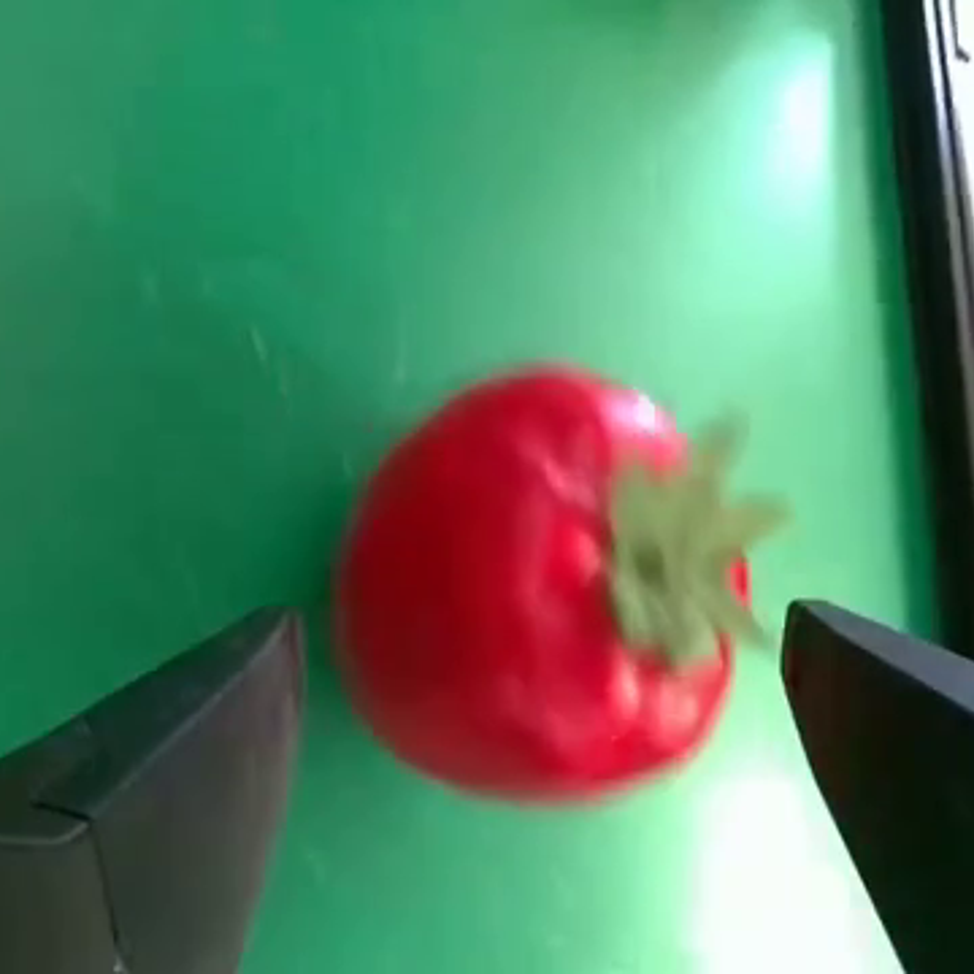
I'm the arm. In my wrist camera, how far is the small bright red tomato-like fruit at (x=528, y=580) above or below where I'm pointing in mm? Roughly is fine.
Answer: Up 2 mm
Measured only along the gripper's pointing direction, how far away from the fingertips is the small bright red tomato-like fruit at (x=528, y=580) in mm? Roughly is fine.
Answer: 11 mm
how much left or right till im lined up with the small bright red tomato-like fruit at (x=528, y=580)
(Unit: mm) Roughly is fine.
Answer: Left 4 mm
